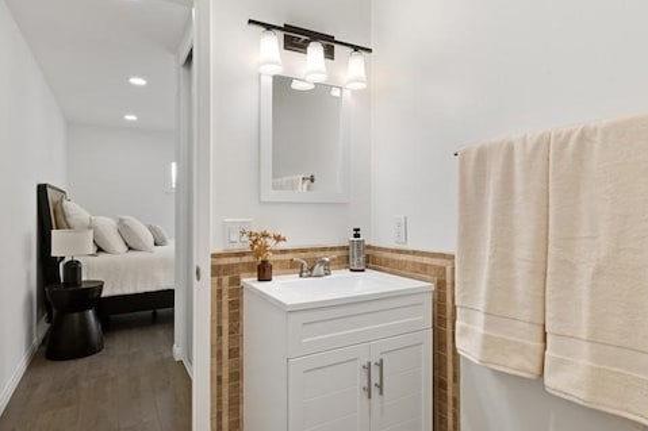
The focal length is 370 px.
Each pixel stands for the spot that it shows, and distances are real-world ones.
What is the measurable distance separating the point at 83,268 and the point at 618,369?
4135 millimetres

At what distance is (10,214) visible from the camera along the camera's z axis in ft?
8.25

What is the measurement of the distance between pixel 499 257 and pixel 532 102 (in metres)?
0.54

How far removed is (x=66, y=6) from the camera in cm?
235

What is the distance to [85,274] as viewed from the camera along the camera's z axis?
12.1 feet

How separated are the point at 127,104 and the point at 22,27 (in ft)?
6.56

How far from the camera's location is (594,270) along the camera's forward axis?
3.09ft

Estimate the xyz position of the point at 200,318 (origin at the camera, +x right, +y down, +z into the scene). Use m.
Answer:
(-0.52, 0.43, 1.55)

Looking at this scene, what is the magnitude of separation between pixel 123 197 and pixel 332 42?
5430mm

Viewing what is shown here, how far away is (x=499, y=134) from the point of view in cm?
133

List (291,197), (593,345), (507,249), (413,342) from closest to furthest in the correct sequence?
(593,345) → (507,249) → (413,342) → (291,197)

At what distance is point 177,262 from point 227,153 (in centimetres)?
169

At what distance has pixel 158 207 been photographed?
6402mm

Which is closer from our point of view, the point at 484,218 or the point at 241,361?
the point at 484,218

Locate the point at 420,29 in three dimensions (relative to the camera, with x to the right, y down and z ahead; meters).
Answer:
(0.44, -0.86, 1.68)

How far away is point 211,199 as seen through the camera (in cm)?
159

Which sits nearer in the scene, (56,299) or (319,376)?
(319,376)

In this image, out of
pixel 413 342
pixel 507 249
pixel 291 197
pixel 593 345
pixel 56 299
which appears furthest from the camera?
pixel 56 299

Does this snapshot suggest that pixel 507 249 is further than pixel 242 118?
No

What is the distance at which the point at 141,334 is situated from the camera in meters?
3.61

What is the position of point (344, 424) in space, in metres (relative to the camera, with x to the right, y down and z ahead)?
(0.07, 0.75, 1.29)

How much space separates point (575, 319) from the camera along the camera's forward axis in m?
0.98

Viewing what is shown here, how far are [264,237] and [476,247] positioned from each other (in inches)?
34.8
